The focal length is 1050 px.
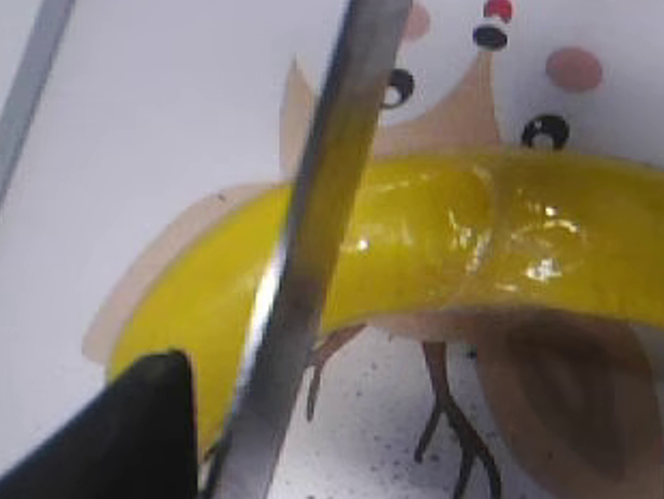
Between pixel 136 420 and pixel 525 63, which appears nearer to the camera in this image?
pixel 136 420

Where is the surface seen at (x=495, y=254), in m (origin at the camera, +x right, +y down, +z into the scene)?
(0.033, 0.001, 0.212)

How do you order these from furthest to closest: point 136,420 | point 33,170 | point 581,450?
point 33,170 > point 581,450 > point 136,420

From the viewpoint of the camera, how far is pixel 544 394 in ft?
0.79

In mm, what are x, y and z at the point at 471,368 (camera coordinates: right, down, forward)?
(32, 27, 244)

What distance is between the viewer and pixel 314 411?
249 millimetres

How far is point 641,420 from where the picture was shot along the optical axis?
0.783ft

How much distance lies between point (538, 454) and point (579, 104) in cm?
8.1

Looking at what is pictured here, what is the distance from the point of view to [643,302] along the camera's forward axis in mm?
210

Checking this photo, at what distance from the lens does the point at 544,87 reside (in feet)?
0.80

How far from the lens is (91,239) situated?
0.851 ft

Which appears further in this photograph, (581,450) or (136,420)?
(581,450)

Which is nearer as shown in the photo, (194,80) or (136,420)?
(136,420)

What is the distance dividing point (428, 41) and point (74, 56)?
0.09 meters

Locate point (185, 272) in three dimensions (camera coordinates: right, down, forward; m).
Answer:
(-0.030, 0.004, 0.223)

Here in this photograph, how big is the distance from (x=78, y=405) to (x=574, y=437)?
0.12 metres

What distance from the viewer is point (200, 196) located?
0.26 meters

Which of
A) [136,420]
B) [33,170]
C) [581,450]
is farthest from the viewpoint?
[33,170]

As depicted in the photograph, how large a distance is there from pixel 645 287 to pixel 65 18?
153 millimetres

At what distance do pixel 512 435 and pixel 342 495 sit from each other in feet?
0.14

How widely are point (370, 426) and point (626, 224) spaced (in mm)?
78

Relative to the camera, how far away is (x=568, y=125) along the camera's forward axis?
243mm

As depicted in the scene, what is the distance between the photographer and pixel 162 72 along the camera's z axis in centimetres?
25.8
